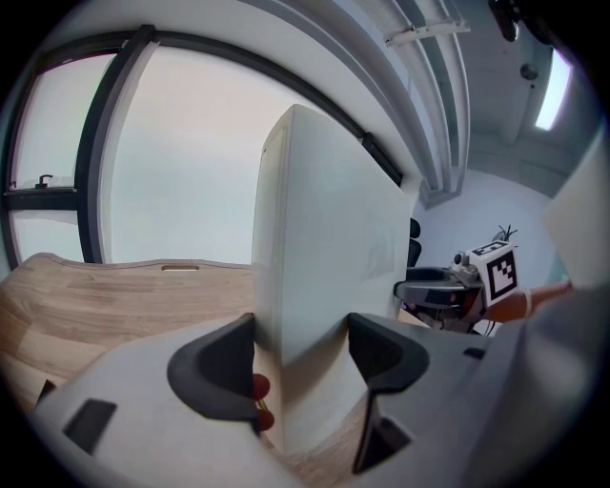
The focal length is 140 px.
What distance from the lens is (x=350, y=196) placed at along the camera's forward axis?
9.0cm

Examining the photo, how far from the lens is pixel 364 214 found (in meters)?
0.100

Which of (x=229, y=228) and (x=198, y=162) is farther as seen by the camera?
(x=229, y=228)

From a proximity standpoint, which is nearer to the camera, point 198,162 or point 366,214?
point 366,214

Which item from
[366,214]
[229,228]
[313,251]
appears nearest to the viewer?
[313,251]

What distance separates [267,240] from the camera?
70mm

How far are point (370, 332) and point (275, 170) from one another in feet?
0.315

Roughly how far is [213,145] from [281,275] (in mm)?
858

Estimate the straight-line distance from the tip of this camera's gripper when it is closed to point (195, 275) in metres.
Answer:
0.432

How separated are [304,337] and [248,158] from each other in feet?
2.895

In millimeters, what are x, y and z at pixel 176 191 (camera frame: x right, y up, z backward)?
(-636, 263, -564)

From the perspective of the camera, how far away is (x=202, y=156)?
576 millimetres

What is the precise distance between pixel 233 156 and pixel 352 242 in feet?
2.760

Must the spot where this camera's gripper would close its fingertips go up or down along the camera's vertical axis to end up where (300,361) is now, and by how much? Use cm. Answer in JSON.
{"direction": "down", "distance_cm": 1.8}

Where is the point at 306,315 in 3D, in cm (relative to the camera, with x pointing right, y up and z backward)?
(0.2, -4.0, -7.3)

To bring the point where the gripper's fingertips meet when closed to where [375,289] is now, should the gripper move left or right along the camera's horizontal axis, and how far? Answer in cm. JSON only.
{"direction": "right", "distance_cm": 5.4}

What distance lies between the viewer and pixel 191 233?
67.6cm

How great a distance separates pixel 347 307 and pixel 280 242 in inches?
2.71

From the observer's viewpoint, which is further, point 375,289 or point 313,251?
point 375,289

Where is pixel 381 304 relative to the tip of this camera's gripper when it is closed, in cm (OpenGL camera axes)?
(6.9, -0.7, -1.6)

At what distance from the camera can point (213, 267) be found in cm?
45.3

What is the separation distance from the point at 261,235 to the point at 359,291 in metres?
0.081

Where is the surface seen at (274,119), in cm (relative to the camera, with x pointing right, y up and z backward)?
(-17.3, 73.3, -69.1)

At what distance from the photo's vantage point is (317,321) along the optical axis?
7.8cm

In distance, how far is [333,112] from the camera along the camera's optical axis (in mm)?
828

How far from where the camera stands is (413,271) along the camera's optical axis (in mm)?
222

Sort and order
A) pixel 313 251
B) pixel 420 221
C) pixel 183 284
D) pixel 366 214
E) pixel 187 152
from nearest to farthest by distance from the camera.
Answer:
pixel 313 251, pixel 366 214, pixel 183 284, pixel 187 152, pixel 420 221
